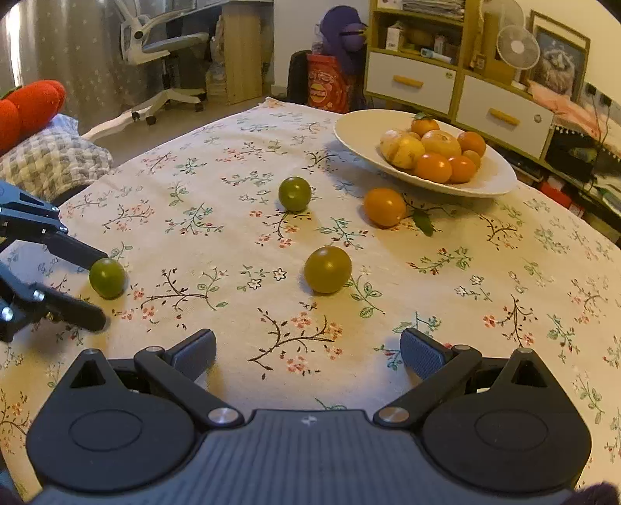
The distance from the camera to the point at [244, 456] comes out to 4.1 cm.
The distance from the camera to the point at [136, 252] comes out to 20.3 cm.
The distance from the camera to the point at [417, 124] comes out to 30.6 cm.
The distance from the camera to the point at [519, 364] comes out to 6.7 cm.
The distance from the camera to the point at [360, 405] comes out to 13.1 cm.
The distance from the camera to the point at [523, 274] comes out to 19.2 cm.
